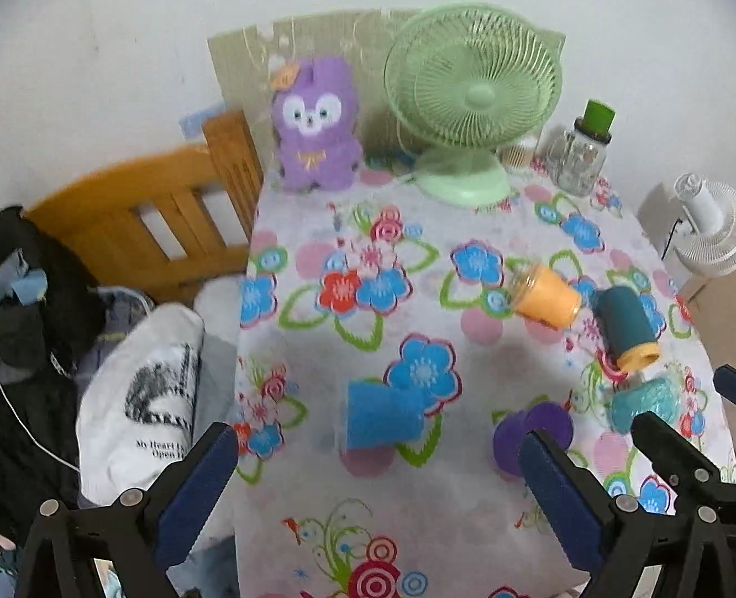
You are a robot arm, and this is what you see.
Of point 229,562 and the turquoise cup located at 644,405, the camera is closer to the turquoise cup located at 644,405.
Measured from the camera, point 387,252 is 18.5 in away.
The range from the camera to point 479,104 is 13.0 in.
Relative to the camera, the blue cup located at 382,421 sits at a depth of 11.2 in.
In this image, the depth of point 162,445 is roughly 15.4 in.
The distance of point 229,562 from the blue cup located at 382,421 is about 12.4 in.
